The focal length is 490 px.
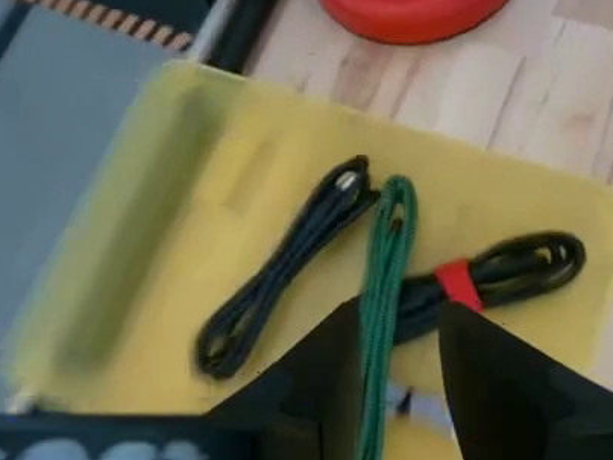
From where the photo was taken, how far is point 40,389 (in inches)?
9.75

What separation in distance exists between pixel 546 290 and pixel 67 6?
5.862 feet

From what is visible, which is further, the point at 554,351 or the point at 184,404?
the point at 184,404

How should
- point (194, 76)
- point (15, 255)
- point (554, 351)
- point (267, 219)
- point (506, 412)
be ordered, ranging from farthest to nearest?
point (15, 255), point (267, 219), point (194, 76), point (554, 351), point (506, 412)

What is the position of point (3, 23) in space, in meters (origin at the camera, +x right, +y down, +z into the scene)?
(-0.948, -0.651, 1.661)

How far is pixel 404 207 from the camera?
257 mm

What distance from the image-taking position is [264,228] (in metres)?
0.300

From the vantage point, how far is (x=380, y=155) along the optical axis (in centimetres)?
25.9

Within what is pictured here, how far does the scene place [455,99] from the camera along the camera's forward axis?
0.290 metres

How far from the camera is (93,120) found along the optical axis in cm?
145.4

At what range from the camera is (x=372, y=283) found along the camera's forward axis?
24.4 centimetres

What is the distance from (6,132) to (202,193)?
1482mm

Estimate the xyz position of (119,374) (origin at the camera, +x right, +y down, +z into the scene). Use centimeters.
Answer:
(-10.6, 8.3, 29.2)

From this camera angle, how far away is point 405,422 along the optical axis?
0.248 metres

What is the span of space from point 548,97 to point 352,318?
242mm

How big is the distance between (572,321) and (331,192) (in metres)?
0.142

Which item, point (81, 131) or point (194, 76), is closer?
point (194, 76)
